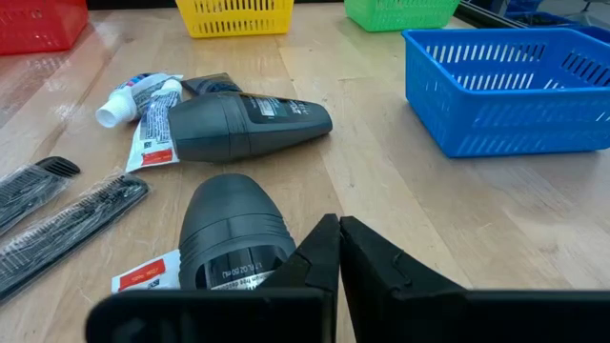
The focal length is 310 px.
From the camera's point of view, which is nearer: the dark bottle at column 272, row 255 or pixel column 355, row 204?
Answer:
dark bottle at column 272, row 255
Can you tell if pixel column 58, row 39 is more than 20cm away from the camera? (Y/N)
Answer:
Y
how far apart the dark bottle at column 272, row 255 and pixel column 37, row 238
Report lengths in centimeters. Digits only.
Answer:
13.7
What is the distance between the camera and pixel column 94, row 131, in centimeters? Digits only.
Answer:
23.9
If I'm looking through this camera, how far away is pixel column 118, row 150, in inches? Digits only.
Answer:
8.7
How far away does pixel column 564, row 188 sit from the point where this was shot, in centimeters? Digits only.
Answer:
20.1
